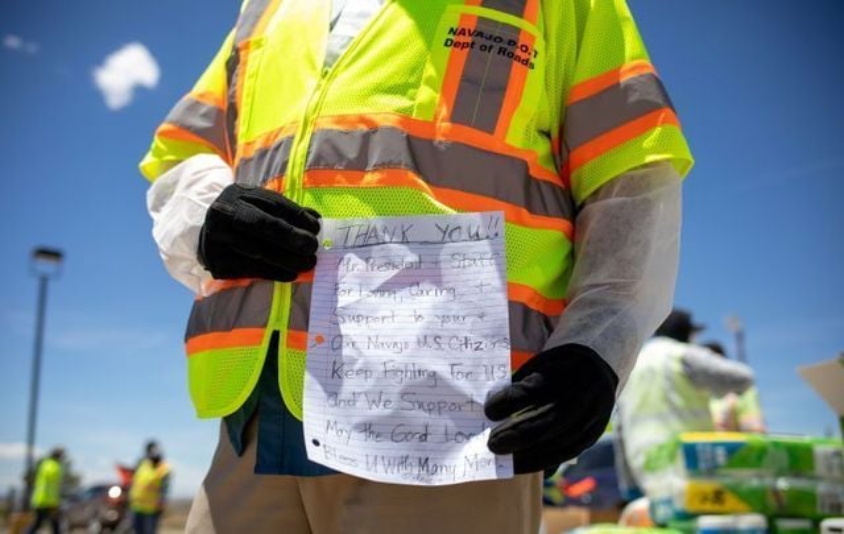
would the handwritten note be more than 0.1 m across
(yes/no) Yes
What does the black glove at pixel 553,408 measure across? Roughly 0.11 m
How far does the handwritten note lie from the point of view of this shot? Roughly 1.33 m
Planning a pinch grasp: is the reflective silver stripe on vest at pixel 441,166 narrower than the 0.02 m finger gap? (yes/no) No
